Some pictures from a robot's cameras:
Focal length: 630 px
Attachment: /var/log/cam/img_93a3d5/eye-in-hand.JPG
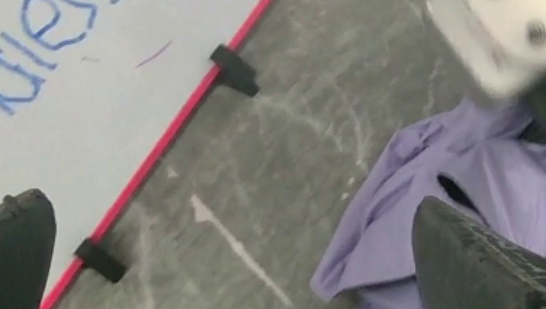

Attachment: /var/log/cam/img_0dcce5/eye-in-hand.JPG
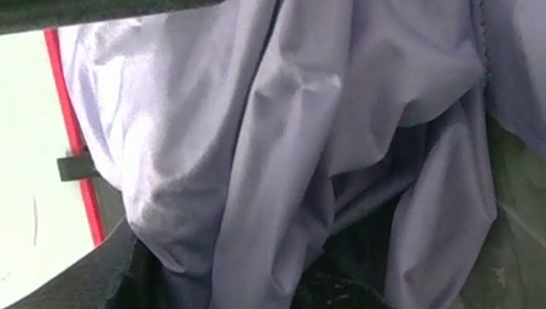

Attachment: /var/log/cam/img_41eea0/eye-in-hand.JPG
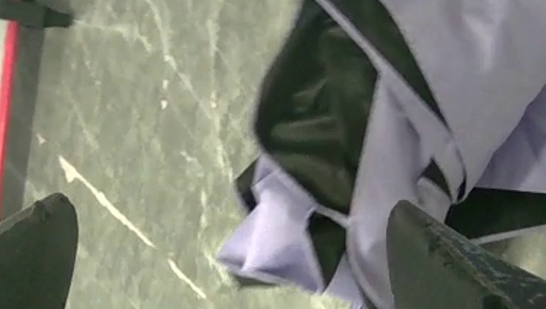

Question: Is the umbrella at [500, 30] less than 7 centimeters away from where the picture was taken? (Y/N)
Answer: N

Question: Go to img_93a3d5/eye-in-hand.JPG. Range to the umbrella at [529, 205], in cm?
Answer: Approx. 28.8 centimeters

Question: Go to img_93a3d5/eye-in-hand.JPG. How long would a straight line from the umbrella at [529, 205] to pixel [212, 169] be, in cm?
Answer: Approx. 20.3 centimeters

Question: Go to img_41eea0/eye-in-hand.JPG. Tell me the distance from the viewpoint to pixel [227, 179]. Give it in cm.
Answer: Approx. 29.9 centimeters

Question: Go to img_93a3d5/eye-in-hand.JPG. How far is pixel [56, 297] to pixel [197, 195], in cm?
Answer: Approx. 10.6 centimeters

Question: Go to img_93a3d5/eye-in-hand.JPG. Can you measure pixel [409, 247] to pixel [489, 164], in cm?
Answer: Approx. 5.5 centimeters

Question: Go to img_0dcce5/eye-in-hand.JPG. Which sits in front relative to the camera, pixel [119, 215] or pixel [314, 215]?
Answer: Pixel [314, 215]

